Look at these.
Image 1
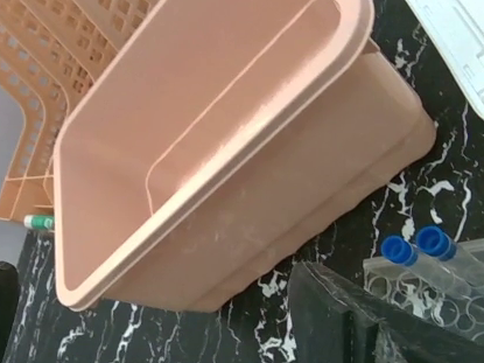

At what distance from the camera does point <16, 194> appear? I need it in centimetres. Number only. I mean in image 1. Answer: 73.5
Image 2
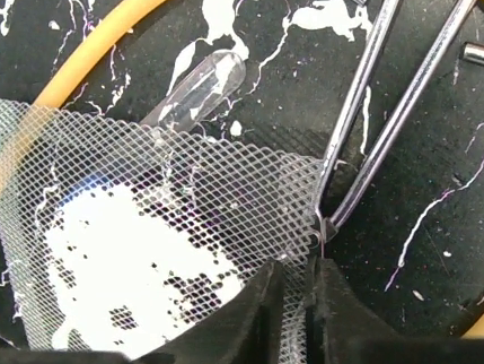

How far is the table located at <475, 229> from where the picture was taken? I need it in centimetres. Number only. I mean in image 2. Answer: 13.7
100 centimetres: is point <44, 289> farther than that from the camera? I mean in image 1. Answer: no
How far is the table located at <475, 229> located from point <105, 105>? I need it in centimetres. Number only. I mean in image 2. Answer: 12.9
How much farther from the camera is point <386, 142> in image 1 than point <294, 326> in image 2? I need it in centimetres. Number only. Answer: 17.0
